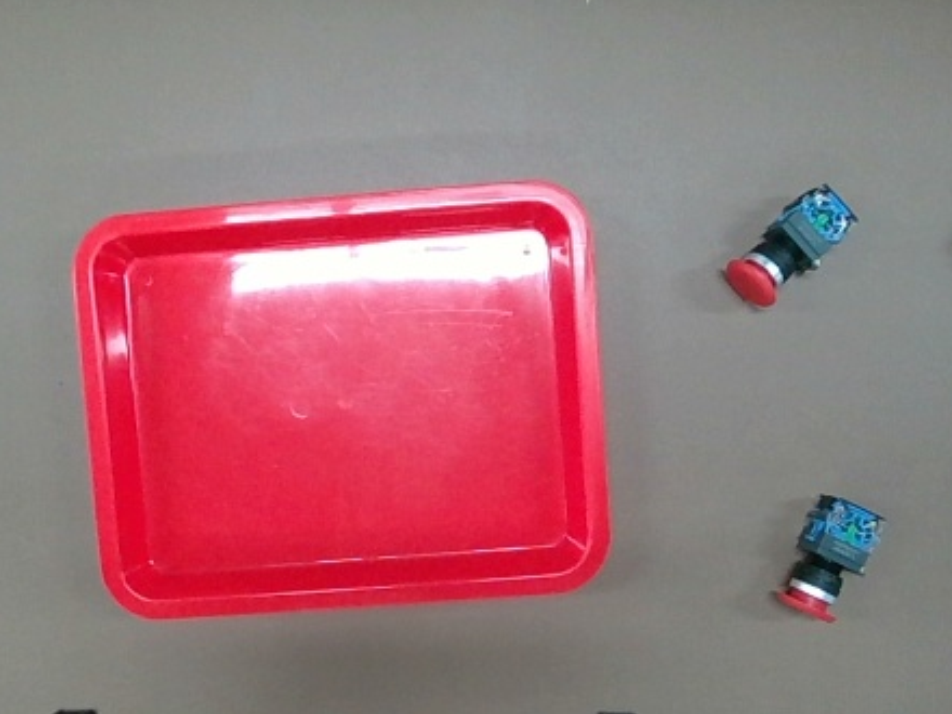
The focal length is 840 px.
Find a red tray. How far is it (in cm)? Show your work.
Pixel: (345, 388)
Endpoints: (90, 421), (599, 382)
Span in the image = √((599 − 90)² + (421 − 382)²) = 510 px
True span ≈ 32.8 cm
Depth = focal length × true span / span in the image = 840 × 32.8 / 510 = 54.0 cm
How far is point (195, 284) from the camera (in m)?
0.562
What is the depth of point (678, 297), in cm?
55.8
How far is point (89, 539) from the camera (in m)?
0.575
